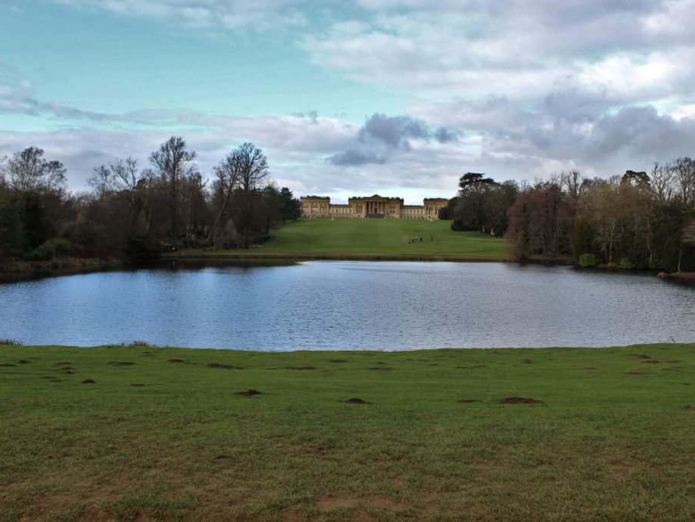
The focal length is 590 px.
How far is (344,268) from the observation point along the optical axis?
230ft

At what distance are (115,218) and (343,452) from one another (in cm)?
7759

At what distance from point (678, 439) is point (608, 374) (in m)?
7.17

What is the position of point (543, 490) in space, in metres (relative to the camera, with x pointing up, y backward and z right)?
(-2.47, -6.34, 2.11)

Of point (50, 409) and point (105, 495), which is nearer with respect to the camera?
point (105, 495)

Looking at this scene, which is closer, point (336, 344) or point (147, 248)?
point (336, 344)

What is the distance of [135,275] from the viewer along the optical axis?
57880mm

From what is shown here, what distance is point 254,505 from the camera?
5.96 metres

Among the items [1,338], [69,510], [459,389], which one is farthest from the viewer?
[1,338]

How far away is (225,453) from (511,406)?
5.11 m

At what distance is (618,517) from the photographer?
19.0ft

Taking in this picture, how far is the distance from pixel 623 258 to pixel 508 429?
2930 inches

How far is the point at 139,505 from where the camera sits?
5987 millimetres

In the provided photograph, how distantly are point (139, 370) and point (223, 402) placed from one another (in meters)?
5.65

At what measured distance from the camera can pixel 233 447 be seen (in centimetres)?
755

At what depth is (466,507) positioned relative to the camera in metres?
5.96

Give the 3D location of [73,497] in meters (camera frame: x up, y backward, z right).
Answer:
(-2.43, -6.16, -2.81)

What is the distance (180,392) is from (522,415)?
20.2 ft

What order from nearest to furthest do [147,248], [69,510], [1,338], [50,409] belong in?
[69,510] → [50,409] → [1,338] → [147,248]

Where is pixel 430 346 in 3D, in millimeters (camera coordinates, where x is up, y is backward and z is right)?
(-3529, -24401, 3419)

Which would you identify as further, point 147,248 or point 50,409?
point 147,248

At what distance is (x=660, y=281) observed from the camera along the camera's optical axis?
2271 inches

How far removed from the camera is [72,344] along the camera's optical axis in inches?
931
